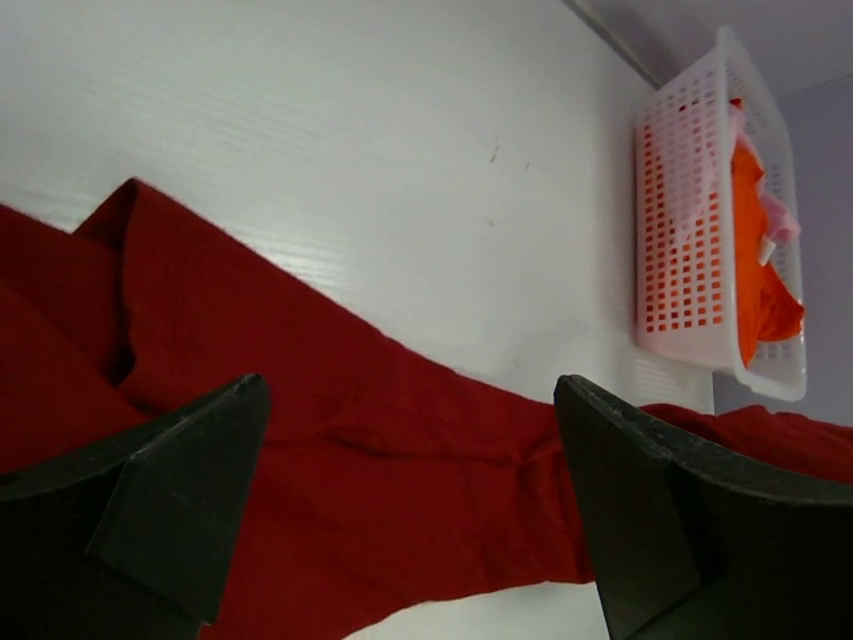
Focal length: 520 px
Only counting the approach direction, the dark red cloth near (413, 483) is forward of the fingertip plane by 3.0cm.
